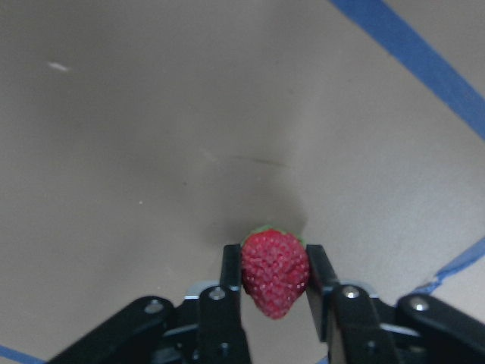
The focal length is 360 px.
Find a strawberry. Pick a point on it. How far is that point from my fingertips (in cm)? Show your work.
Where the fingertips would meet: pixel (274, 267), depth ≈ 15.9 cm
Strawberry: pixel (275, 265), depth ≈ 13.8 cm
Ahead = object depth - fingertip depth = 13.8 - 15.9 = -2.1 cm
Right of the fingertips ≈ -0.1 cm
Down from the fingertips ≈ -0.6 cm
Distance = √(ahead² + right² + down²) = √((-2.1)² + (-0.1)² + (-0.6)²) = 2.2 cm
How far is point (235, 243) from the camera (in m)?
0.164
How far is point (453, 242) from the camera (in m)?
0.167
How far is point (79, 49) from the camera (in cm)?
12.1
